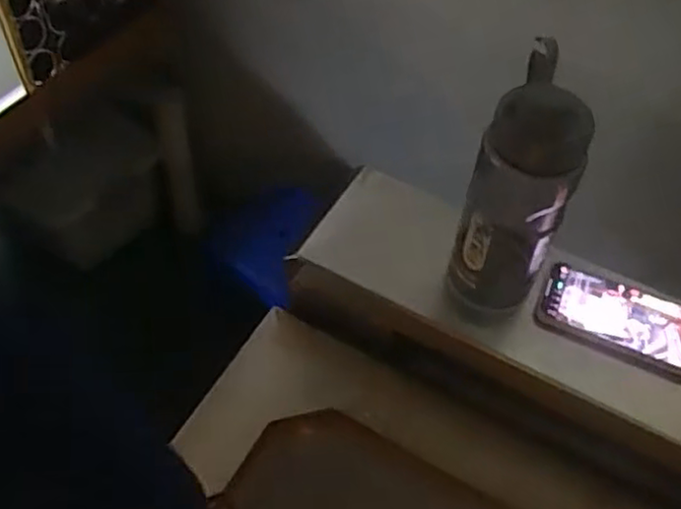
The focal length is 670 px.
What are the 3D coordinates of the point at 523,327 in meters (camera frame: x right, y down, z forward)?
(0.189, 0.074, 0.685)

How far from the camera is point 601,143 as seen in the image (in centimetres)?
143.9

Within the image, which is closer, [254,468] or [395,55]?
[254,468]

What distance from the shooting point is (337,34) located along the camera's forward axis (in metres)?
1.53

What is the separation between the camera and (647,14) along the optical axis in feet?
4.22

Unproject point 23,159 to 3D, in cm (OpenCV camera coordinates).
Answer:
(-65.3, -19.8, 138.3)

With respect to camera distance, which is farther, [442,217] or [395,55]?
[395,55]

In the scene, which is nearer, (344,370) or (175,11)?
(344,370)

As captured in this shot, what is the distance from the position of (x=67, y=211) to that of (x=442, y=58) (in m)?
0.93

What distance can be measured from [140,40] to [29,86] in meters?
0.32

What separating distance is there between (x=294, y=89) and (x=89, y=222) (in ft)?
1.95

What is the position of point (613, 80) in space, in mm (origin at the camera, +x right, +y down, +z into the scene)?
(585, -373, 1384)

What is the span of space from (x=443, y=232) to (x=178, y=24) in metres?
1.06

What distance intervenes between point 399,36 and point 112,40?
63.7cm

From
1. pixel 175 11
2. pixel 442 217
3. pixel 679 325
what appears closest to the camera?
pixel 679 325

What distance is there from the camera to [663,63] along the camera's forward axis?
1.35 meters

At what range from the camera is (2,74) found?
1.49 metres

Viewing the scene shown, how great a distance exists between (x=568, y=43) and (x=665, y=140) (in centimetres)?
30.4

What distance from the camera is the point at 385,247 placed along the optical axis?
738mm

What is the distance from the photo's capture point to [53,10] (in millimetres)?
1283

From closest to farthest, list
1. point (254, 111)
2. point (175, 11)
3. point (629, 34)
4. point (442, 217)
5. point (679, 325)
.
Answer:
point (679, 325), point (442, 217), point (629, 34), point (175, 11), point (254, 111)

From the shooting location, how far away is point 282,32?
155.4 centimetres

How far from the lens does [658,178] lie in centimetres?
143.3
